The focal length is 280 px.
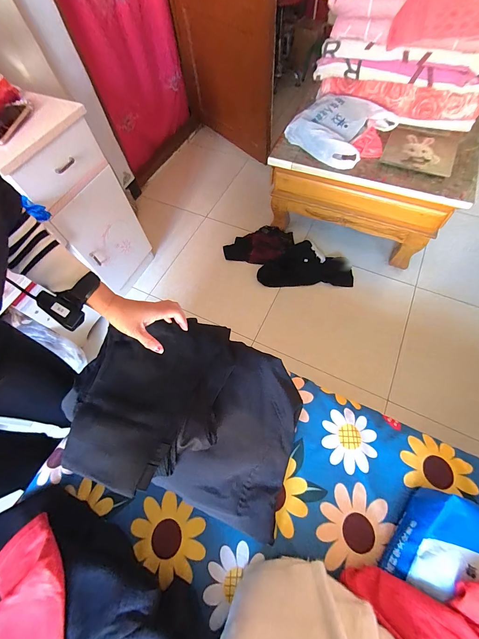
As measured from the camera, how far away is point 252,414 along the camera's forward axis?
1.808 ft

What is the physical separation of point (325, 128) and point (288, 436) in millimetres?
1147

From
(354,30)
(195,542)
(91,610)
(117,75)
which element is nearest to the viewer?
(91,610)

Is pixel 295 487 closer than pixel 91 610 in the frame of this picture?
No

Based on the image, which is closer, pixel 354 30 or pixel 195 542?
pixel 195 542

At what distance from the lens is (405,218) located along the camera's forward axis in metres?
1.153

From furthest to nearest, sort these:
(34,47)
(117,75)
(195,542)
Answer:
1. (117,75)
2. (34,47)
3. (195,542)

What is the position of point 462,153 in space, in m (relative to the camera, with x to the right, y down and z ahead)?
(0.903, -0.675, 1.092)

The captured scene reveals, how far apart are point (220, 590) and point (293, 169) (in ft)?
4.461

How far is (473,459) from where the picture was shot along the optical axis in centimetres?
66.6

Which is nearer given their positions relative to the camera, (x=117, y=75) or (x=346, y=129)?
(x=346, y=129)

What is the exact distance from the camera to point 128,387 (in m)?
0.508

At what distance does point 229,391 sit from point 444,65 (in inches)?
56.52

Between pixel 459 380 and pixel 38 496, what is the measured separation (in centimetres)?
157.6

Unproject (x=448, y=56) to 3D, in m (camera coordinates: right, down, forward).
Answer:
(0.771, -0.972, 0.975)

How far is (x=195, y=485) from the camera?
0.527 meters

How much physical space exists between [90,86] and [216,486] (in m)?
1.673

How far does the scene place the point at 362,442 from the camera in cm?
65.0

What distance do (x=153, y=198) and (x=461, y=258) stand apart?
1.818 metres

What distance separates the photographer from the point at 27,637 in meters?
0.443

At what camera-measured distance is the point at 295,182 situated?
1.222 m

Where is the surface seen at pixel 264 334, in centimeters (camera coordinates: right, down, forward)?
(12.6, 6.8, 140.6)

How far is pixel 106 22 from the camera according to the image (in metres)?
1.234
